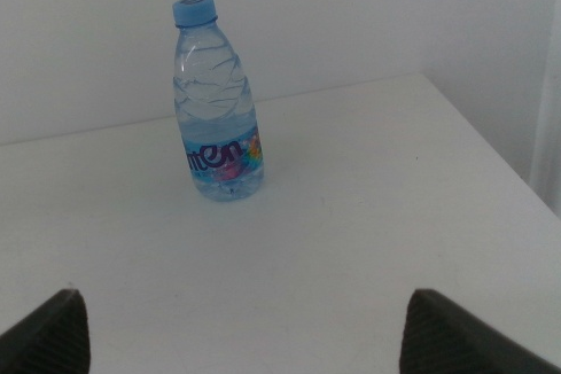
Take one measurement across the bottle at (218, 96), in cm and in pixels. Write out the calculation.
Real size ≈ 6.3 cm
Edge pixels: (174, 107), (249, 90)
Size in pixels = √((249 - 174)² + (107 - 90)²) = 77 px
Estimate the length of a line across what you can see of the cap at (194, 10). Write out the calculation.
Real size ≈ 3.0 cm
Edge pixels: (173, 15), (214, 7)
Size in pixels = √((214 - 173)² + (15 - 7)²) = 42 px
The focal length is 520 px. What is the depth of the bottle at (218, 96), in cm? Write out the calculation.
Depth = focal length · real size / size in pixels = 520 · 6.3 / 77 = 42.5 cm
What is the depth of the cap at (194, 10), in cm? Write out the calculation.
Depth = focal length · real size / size in pixels = 520 · 3.0 / 42 = 37.1 cm
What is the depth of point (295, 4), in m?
0.59
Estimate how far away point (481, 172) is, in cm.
43.4
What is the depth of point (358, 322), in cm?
32.0
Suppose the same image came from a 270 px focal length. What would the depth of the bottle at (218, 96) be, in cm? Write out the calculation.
Depth = focal length · real size / size in pixels = 270 · 6.3 / 77 = 22.1 cm
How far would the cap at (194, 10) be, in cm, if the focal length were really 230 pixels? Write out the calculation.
Depth = focal length · real size / size in pixels = 230 · 3.0 / 42 = 16.4 cm
